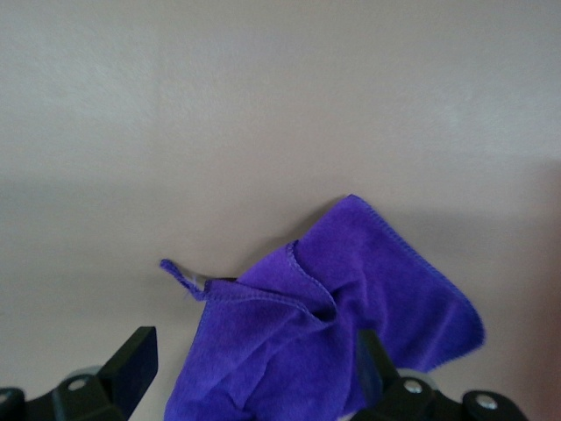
- how far sideways is the cloth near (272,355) from the tool tip
In meters, please.
- Right 0.003 meters
- What is the remaining forward travel for the fingers to reach the cloth? In meters, please.
- 0.094 meters
- Up or down, in the image from the gripper's camera, to point the fingers at the cloth?
- Down
